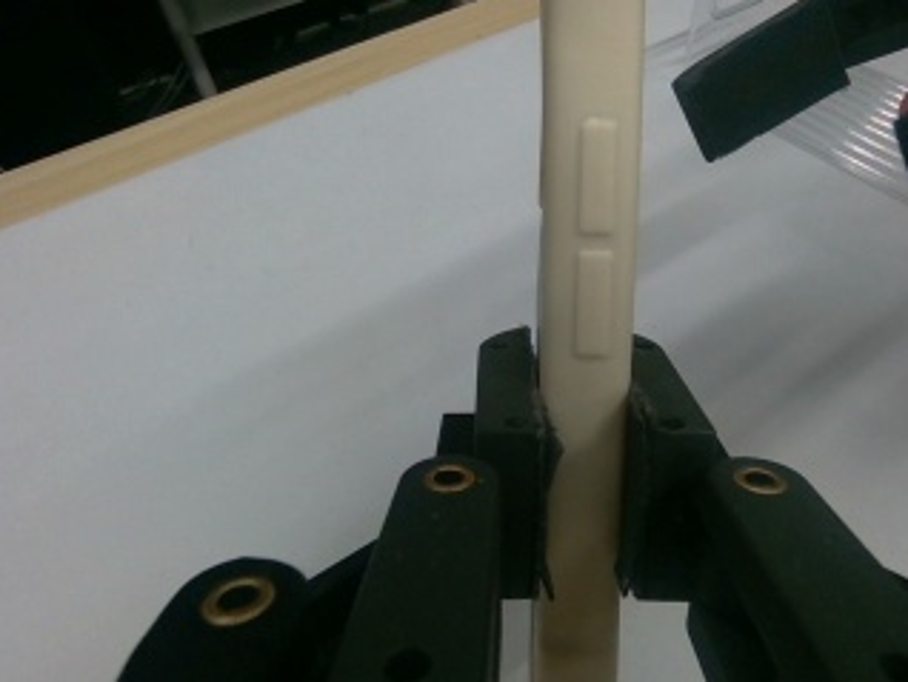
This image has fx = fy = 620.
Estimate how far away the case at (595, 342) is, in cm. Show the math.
Actual span ≈ 1.2 cm
Edge pixels: (540, 341), (631, 343)
Apparent span = √((631 - 540)² + (343 - 341)²) = 91 px
Depth = focal length × actual span / apparent span = 620 × 1.2 / 91 = 8.2 cm
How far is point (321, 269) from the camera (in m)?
0.272
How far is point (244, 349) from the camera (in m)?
0.247
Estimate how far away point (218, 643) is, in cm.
5.2
